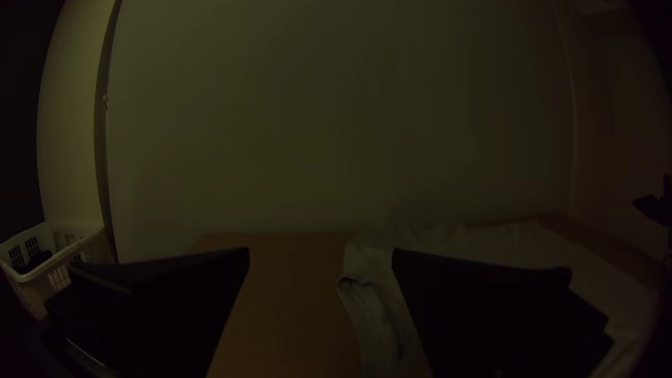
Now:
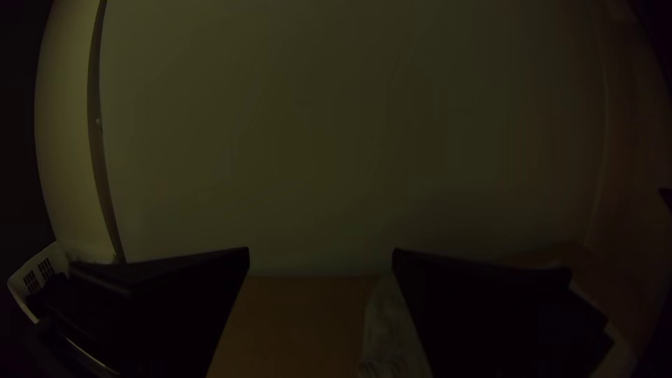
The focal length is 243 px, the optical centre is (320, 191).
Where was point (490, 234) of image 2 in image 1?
[463, 194]
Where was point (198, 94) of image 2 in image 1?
[200, 65]
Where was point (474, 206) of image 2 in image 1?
[443, 163]
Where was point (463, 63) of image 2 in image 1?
[421, 42]
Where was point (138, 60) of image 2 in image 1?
[149, 40]
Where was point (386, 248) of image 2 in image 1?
[362, 202]
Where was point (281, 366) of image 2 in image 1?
[258, 287]
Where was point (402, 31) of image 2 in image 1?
[369, 18]
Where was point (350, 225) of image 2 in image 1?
[327, 177]
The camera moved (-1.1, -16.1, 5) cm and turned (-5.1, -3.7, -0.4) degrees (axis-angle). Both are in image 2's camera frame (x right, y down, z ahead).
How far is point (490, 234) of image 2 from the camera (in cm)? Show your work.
Same point in image 1: (463, 194)
Lens distortion: too large to triangulate
Depth ~ 53.8 cm
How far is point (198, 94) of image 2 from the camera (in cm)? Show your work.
Same point in image 1: (200, 65)
Lens distortion: too large to triangulate
Depth ~ 44.5 cm
